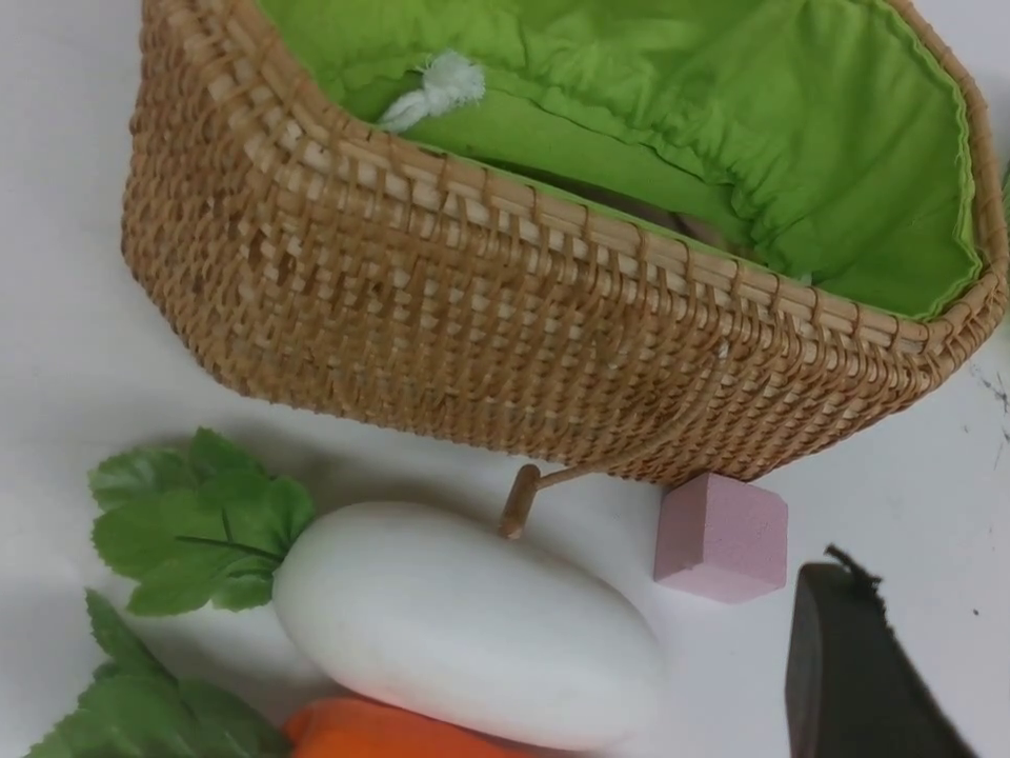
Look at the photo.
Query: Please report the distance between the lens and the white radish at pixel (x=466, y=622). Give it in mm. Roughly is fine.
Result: 270 millimetres
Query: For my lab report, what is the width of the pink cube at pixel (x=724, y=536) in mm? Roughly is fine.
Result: 48 millimetres
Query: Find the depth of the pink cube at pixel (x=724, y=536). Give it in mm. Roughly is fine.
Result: 342 millimetres
